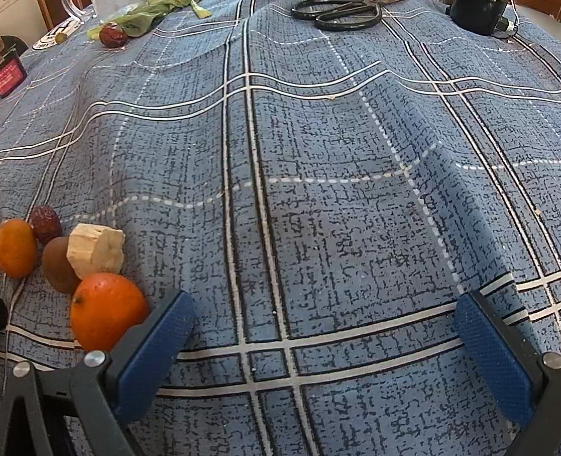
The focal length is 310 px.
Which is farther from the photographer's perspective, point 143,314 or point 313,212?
point 313,212

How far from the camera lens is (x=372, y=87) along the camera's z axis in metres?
0.171

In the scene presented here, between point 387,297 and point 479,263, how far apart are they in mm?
39

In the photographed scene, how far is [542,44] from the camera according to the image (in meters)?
0.197

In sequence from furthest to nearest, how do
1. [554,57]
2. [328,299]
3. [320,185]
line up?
1. [554,57]
2. [320,185]
3. [328,299]

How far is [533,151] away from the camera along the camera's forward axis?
0.141m

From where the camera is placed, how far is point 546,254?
0.353ft

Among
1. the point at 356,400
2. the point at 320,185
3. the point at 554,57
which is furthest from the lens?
the point at 554,57

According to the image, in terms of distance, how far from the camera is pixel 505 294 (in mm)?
87

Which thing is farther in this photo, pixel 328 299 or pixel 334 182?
pixel 334 182

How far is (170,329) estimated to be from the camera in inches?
3.70

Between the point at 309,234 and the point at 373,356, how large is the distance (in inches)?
2.18

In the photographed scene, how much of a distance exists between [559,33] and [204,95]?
423.4cm

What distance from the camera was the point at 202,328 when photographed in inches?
4.48

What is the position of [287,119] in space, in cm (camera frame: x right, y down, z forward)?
(0.3, -5.9, 16.3)

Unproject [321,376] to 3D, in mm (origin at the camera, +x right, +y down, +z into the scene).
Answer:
(13, 52, 99)

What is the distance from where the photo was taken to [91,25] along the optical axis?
36.2 centimetres

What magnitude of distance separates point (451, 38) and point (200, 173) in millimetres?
256

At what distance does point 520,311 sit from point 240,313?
0.103 m

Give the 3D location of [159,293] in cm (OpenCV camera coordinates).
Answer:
(-5.1, 2.7, 12.1)

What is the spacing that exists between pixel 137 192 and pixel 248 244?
0.064 metres

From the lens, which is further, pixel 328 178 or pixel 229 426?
pixel 328 178

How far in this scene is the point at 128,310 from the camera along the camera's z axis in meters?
0.099
